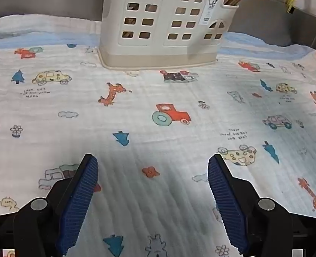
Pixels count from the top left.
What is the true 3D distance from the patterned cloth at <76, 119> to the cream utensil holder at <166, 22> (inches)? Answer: 6.4
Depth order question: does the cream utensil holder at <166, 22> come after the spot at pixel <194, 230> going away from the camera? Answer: yes
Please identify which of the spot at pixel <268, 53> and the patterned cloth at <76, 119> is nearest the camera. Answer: patterned cloth at <76, 119>
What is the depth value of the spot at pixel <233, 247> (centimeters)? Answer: 17.6
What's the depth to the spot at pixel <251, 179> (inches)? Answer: 9.0
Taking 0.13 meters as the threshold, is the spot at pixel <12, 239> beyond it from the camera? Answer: no
